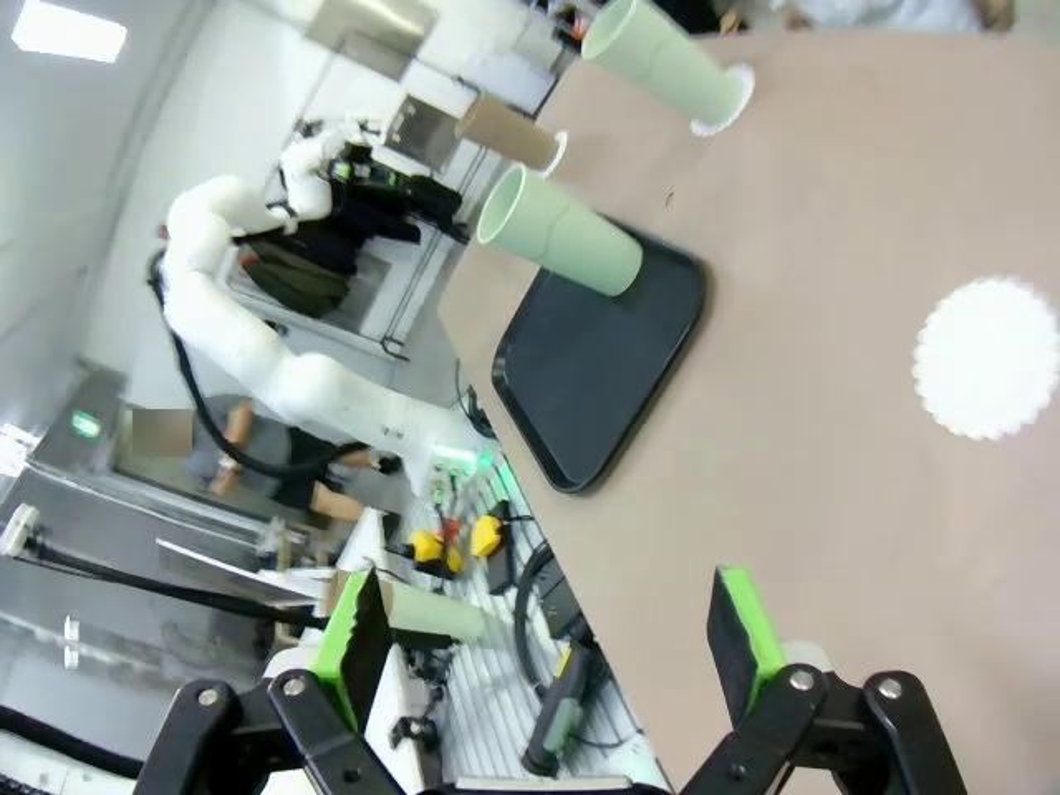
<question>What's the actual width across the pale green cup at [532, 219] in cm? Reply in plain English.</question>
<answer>Around 7.3 cm, I'd say.</answer>
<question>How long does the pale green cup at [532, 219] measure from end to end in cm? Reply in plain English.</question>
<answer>Estimated 17.2 cm.</answer>
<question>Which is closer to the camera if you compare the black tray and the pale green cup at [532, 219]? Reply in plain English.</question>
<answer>The pale green cup.</answer>
